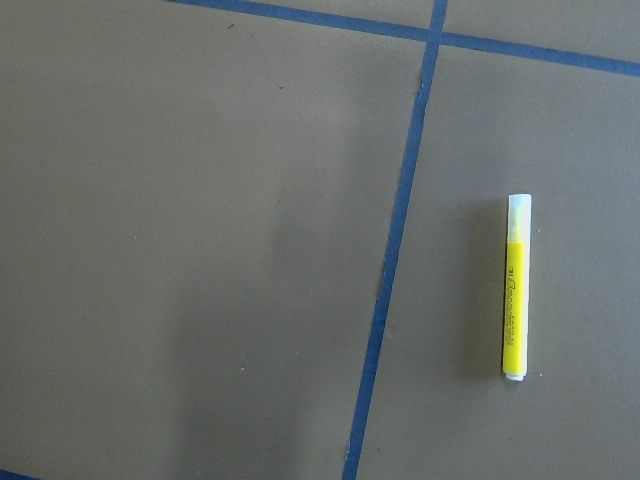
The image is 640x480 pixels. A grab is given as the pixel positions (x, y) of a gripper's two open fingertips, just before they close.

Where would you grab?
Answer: [[488, 284], [539, 287]]

